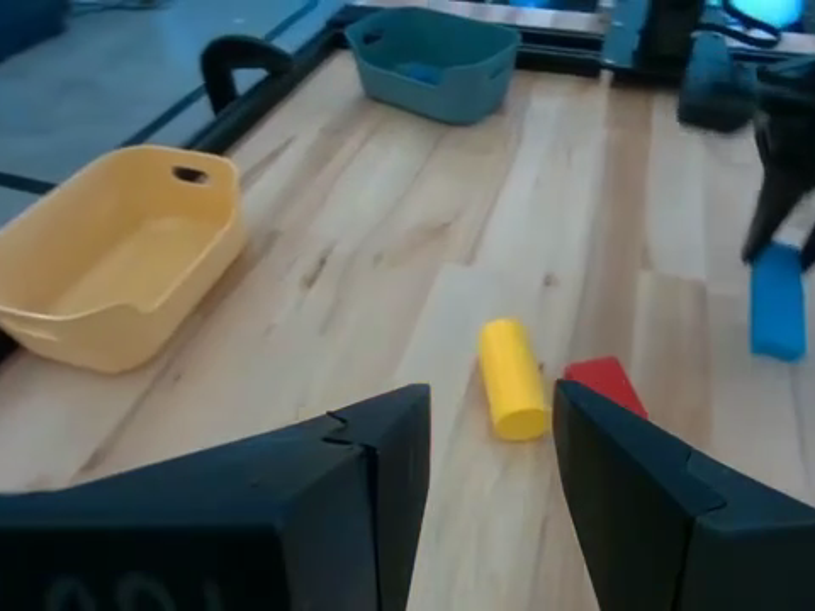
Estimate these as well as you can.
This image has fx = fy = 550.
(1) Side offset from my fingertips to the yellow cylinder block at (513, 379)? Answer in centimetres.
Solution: 2.7 to the right
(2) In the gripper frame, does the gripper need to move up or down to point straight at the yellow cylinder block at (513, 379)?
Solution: down
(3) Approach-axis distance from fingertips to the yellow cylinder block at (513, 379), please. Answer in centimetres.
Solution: 15.5
